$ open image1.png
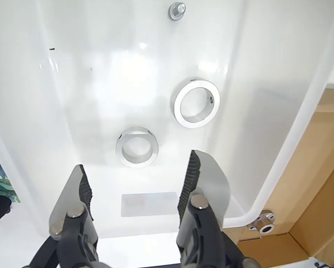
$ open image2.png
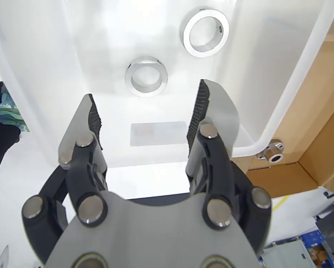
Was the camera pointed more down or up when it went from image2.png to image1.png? up
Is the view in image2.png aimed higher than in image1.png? no
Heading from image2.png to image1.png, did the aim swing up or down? up
